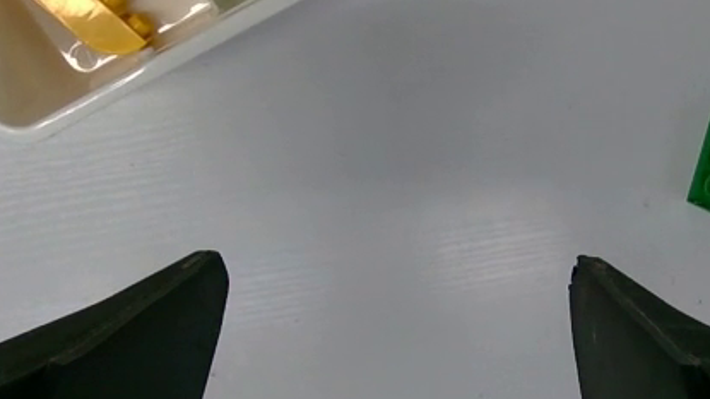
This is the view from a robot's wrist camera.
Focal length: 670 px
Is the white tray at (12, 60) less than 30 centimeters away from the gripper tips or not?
Yes.
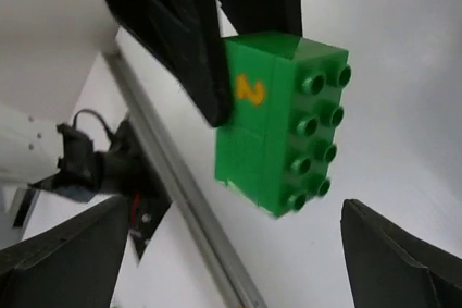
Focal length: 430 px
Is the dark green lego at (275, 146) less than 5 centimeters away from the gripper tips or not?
Yes.
